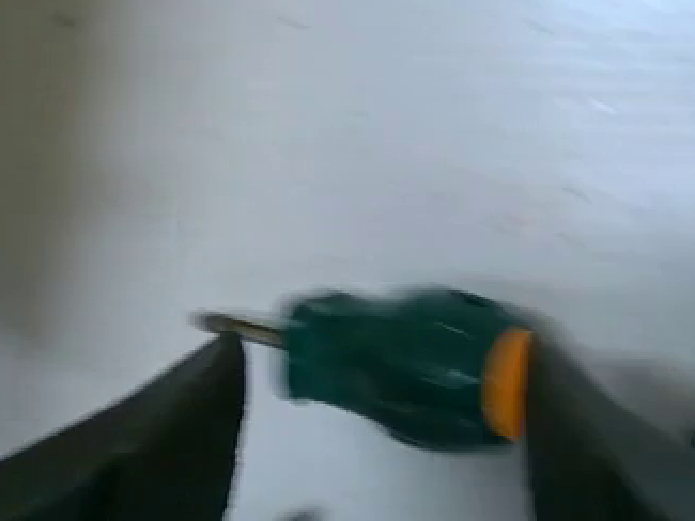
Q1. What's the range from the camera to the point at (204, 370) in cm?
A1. 12.7

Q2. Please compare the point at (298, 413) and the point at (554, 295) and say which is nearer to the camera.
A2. point at (554, 295)

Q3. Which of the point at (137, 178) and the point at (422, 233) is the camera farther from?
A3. point at (137, 178)

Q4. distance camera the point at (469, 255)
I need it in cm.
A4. 19.0

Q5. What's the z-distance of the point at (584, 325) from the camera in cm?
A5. 17.7

